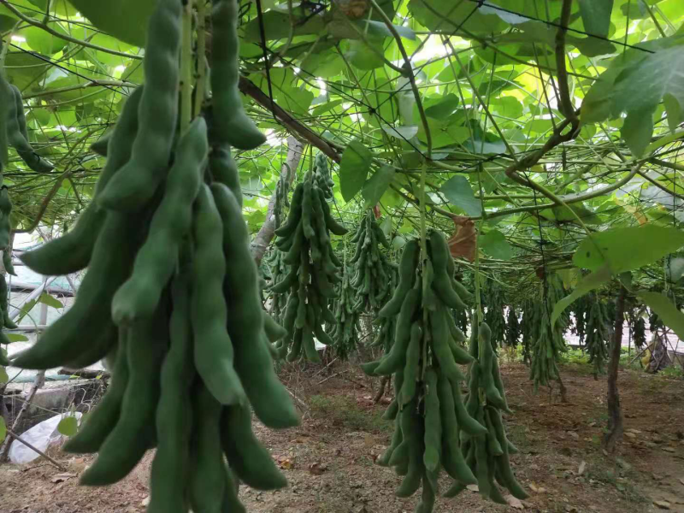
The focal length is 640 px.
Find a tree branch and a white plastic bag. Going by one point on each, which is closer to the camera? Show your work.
Tree branch: at (289, 120), depth ≈ 115.2 cm
White plastic bag: at (37, 439), depth ≈ 282.9 cm
Depths: 115.2 < 282.9
Closer to the camera: tree branch
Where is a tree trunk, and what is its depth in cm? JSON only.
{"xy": [613, 379], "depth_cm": 321.5}
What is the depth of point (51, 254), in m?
0.67
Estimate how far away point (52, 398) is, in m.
3.60
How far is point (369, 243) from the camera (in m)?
2.08
